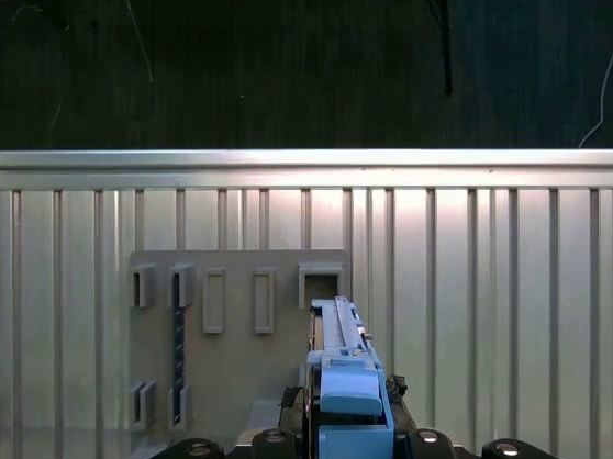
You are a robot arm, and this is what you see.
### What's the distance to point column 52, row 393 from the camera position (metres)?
0.419

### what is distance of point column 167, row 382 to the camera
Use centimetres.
40.8

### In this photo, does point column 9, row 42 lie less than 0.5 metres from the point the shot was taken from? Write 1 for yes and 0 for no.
0

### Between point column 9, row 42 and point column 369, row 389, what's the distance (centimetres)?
152.8

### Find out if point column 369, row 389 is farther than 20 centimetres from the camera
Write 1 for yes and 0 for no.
0

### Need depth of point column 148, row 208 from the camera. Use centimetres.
41.4

